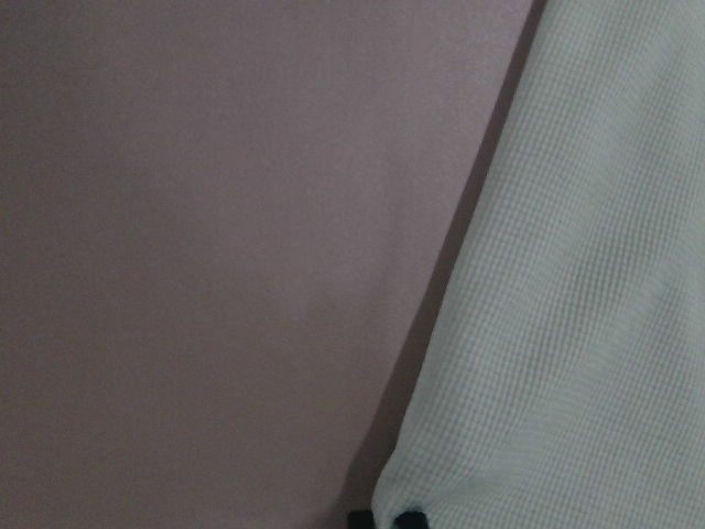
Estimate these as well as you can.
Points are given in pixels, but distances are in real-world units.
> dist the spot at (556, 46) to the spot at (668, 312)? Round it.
Around 10 centimetres.
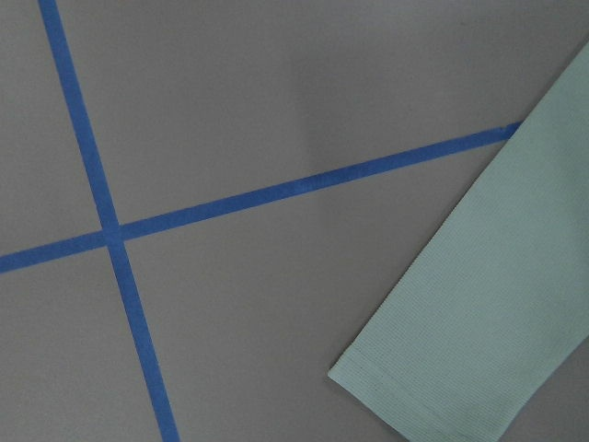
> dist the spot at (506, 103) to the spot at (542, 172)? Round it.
Around 5 centimetres.
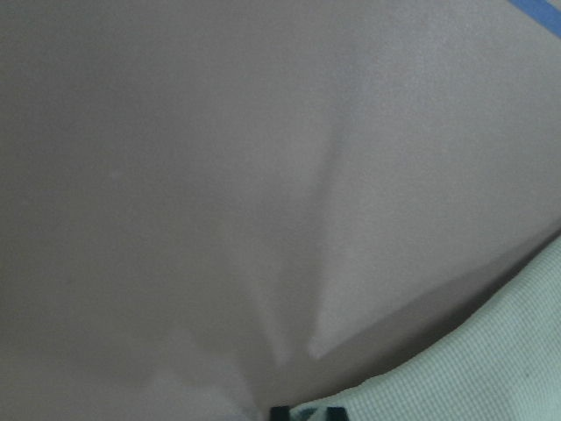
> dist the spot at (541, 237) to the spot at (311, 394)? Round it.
Around 12 centimetres.
